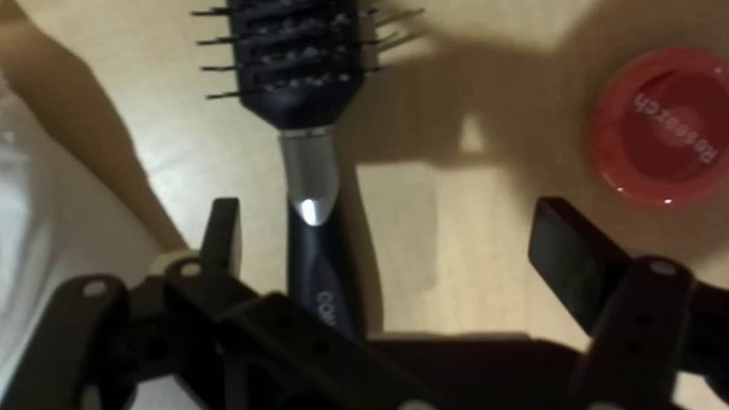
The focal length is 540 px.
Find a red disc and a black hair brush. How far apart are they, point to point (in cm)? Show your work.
Red disc: pixel (668, 124), depth ≈ 18.4 cm
Black hair brush: pixel (296, 26), depth ≈ 17.1 cm
Gap across the image ≈ 13.1 cm
Depth gap = 18.4 - 17.1 = 1.3 cm
Total distance = sqrt(gap across the image^2 + depth gap^2) = sqrt(13.1^2 + 1.3^2) = 13.2 cm
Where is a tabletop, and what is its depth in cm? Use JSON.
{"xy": [123, 32], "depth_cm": 20.0}
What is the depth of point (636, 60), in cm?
18.2
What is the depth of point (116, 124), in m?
0.21
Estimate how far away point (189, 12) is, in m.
0.20
